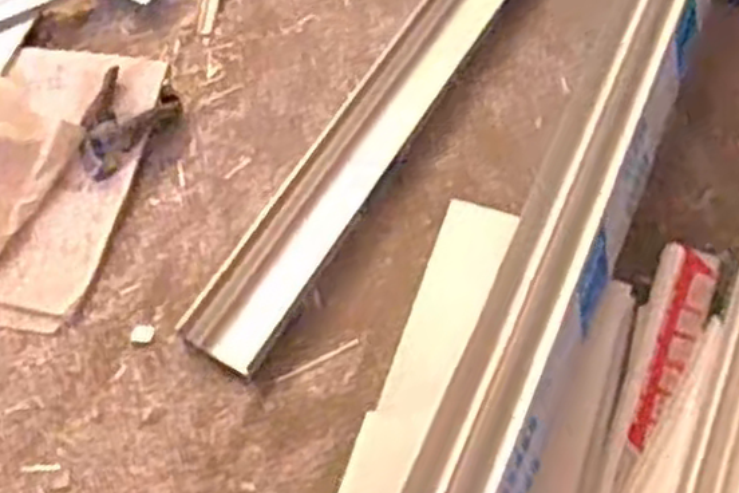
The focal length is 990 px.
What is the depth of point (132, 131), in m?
0.93
